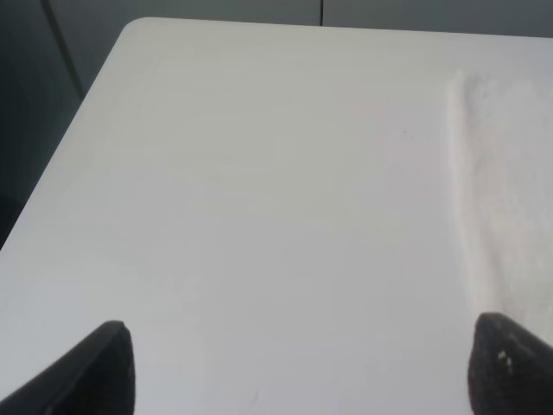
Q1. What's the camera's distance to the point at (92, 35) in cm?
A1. 78.6

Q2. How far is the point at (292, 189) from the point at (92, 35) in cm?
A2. 48.0

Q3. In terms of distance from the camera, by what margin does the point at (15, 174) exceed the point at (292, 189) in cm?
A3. 58.6

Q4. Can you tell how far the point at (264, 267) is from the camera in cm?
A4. 42.6

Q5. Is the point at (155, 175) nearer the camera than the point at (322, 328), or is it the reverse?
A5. point at (322, 328)

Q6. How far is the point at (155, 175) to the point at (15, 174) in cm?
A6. 70.7

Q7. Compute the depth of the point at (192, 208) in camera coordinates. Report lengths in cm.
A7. 46.7

